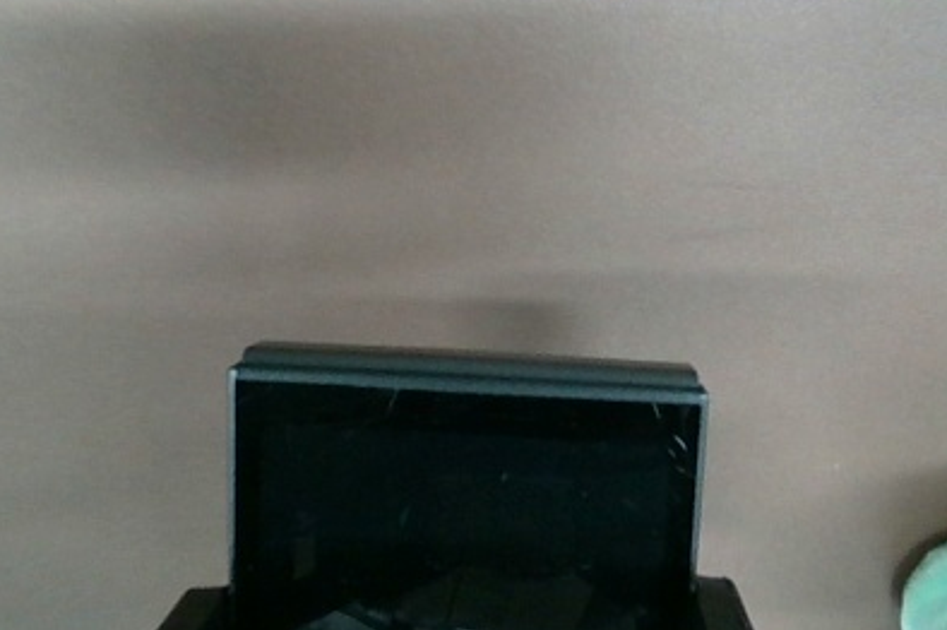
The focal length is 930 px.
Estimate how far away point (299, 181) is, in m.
0.186
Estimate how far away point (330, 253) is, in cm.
19.1
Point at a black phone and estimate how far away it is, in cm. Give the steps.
Position in the image: (462, 530)
Endpoints: (231, 596), (688, 596)
Size in the image = 688 - 231 = 457 px
Real size: about 7.1 cm
Distance from the camera = focal length * real size / size in the image = 930 * 7.1 / 457 = 14.4 cm
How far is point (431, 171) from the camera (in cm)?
18.7
